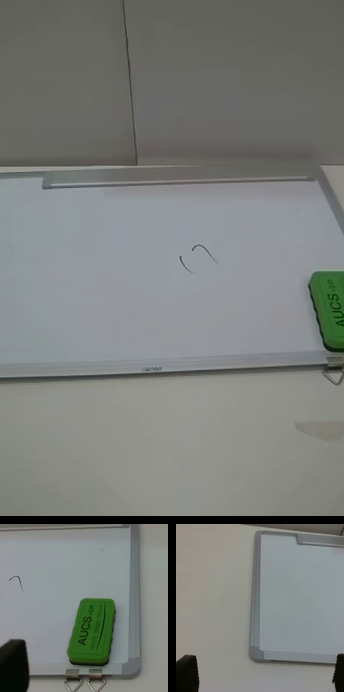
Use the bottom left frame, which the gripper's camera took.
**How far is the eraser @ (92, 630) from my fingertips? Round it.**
Around 31 cm

